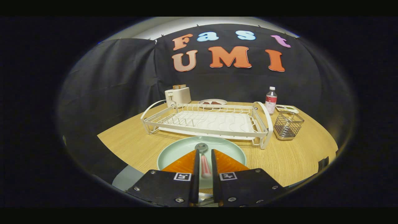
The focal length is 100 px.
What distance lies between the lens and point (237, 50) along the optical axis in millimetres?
626

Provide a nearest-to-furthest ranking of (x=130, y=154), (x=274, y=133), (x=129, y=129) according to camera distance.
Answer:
1. (x=130, y=154)
2. (x=274, y=133)
3. (x=129, y=129)

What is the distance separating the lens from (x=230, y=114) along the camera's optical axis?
0.505 metres

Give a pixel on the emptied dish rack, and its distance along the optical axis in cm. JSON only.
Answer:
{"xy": [205, 119], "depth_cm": 46.3}

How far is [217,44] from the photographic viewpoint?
0.661 m

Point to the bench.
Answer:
(298, 161)

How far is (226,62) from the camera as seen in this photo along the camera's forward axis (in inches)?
28.02

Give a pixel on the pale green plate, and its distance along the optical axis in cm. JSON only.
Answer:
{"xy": [177, 151], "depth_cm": 25.8}

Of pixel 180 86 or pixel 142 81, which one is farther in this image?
pixel 142 81

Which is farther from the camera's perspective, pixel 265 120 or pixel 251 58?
pixel 251 58

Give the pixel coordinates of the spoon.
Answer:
(204, 158)

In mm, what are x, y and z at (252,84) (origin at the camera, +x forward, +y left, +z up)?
(709, -405, 291)

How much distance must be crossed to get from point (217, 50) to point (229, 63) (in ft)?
0.588

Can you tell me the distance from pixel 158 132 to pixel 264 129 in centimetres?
36.9

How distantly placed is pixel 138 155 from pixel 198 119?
31.9 cm

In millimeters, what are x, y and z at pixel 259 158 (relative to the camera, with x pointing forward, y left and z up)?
(210, -150, -127)

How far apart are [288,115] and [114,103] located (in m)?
1.338

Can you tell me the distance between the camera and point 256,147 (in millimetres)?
254

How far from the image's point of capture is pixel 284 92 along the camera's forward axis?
0.606 meters

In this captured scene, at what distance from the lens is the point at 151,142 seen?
12.35 inches

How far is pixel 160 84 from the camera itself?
102.4 cm
